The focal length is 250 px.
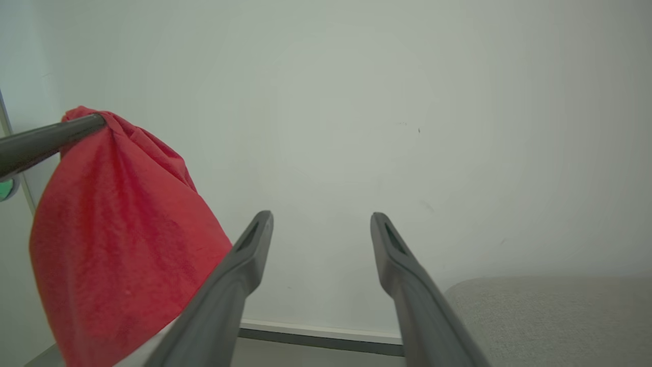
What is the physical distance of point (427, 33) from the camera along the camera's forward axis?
0.45 m

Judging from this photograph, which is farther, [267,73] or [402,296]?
[267,73]

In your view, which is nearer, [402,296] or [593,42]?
[402,296]

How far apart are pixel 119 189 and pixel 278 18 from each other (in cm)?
48.4

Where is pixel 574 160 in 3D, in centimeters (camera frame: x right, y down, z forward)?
(48.4, -8.4, 45.7)

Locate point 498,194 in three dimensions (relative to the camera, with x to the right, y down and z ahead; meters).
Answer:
(0.362, -0.019, 0.508)

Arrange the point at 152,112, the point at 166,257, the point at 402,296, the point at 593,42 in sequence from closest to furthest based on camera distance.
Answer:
the point at 402,296 < the point at 166,257 < the point at 593,42 < the point at 152,112

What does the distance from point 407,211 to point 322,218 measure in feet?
0.66

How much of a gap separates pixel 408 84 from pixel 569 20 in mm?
287

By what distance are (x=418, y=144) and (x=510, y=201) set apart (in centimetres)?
22.5

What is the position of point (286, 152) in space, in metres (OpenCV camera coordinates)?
(-0.089, -0.121, 0.581)

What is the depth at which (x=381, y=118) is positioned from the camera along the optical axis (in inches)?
20.27

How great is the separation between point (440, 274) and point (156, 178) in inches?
23.48

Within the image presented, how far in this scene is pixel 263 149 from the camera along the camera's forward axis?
0.59 meters

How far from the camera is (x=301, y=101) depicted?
1.774ft

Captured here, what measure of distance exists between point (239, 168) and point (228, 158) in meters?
0.04

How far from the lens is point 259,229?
3.75 inches

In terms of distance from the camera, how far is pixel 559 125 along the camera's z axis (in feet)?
1.47

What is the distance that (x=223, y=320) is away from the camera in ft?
0.22

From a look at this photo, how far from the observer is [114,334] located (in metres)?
0.18

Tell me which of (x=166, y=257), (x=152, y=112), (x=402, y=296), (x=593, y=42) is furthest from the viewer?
(x=152, y=112)

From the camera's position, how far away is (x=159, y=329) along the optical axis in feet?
0.61

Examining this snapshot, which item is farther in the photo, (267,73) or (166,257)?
(267,73)
